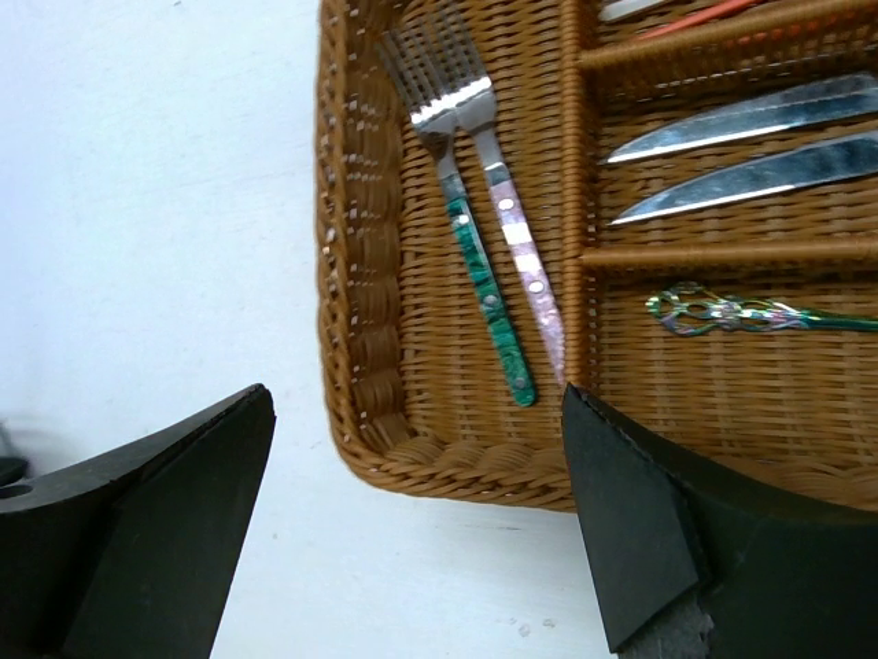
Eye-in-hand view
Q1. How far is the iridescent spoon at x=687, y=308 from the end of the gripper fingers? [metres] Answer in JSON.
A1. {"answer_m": 0.165}

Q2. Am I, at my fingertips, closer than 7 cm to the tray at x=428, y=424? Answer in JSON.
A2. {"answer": false}

